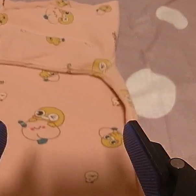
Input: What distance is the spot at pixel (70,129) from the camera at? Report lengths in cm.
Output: It's about 20.0 cm away.
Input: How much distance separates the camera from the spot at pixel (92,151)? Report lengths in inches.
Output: It's roughly 7.5 in from the lens.
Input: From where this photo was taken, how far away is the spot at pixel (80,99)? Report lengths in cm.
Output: Its depth is about 22.2 cm.
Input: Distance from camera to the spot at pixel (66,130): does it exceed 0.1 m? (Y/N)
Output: Y
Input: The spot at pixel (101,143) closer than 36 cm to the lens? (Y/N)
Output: Y
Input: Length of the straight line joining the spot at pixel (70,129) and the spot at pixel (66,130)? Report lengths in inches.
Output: Somewhere around 0.2 in.
